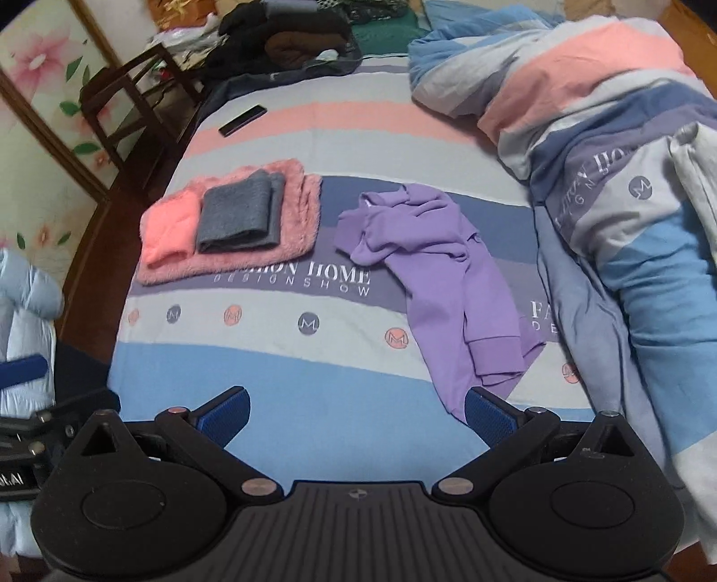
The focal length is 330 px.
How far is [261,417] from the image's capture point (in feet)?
1.591

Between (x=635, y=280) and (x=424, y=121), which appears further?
(x=424, y=121)

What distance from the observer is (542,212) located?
0.555m

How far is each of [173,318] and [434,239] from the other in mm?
513

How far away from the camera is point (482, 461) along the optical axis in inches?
2.55

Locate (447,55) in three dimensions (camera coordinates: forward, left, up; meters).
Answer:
(0.606, -0.207, 0.611)

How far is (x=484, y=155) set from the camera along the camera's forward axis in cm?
66.4

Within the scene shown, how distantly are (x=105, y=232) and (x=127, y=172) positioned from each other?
485 millimetres

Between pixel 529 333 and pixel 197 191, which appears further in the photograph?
pixel 197 191

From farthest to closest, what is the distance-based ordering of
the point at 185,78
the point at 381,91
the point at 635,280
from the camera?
the point at 185,78 > the point at 381,91 > the point at 635,280

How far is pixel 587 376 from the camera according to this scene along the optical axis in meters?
0.410

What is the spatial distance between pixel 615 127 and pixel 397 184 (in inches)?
17.59

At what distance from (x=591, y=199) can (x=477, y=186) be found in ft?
0.896

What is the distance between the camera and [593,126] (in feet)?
1.286

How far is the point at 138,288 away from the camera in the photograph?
25.49 inches

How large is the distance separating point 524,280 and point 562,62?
41.1cm

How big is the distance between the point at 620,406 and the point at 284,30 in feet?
4.236

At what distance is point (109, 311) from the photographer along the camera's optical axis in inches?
54.31

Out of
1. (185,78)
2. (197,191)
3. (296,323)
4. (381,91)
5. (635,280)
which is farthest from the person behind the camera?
(185,78)

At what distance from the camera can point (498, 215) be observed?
592 mm

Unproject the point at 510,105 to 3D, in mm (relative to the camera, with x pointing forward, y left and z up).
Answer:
(500, -284, 390)

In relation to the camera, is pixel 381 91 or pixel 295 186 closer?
pixel 295 186

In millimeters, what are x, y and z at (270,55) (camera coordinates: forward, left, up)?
(828, 298, 835)
